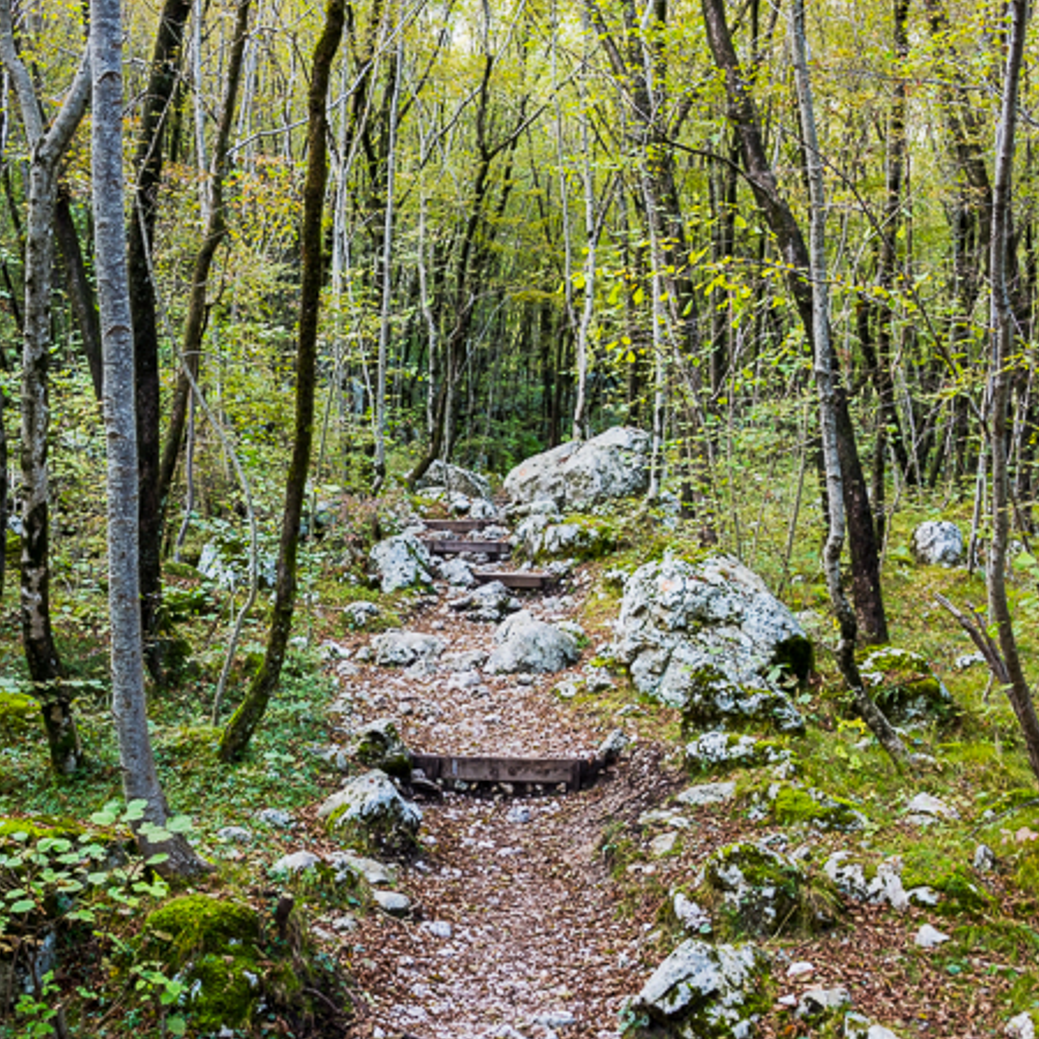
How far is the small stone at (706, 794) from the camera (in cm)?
558.2
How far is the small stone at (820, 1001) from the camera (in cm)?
362.8
